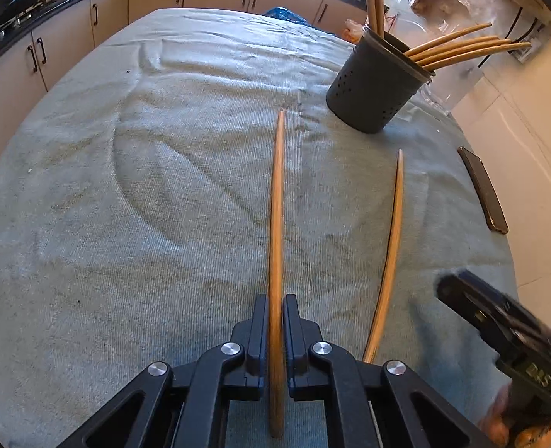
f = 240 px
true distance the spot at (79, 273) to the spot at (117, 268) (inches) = 1
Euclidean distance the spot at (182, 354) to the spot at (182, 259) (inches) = 2
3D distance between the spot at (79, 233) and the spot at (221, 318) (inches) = 4
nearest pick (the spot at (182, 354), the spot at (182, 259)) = spot at (182, 354)
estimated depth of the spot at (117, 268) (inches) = 4
